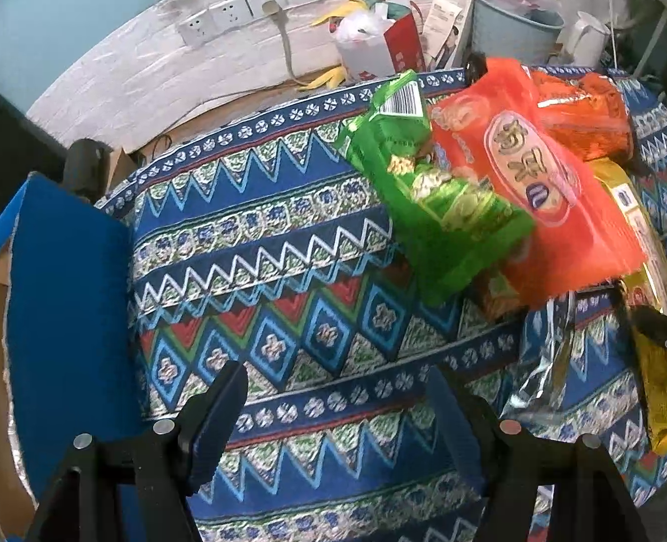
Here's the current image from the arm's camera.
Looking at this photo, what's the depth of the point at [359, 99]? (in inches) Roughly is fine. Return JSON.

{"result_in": 8}

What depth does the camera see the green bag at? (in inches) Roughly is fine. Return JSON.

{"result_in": 5}

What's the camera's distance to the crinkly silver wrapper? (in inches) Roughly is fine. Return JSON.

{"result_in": 5}

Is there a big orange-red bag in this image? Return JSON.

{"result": true}

